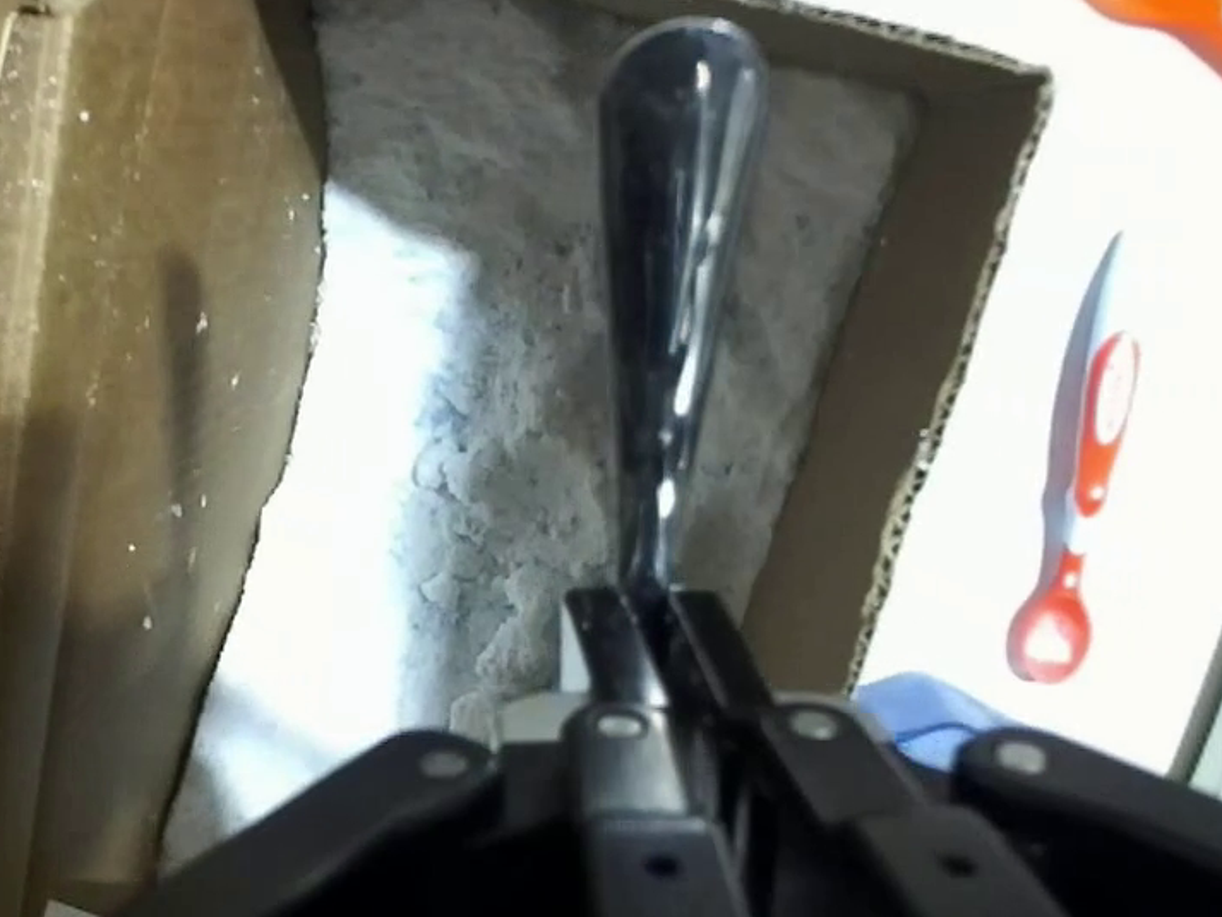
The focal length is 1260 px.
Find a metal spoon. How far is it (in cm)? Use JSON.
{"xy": [686, 215], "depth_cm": 15.0}
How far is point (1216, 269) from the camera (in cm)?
43.5
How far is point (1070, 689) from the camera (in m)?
0.483
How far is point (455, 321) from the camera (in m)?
0.396
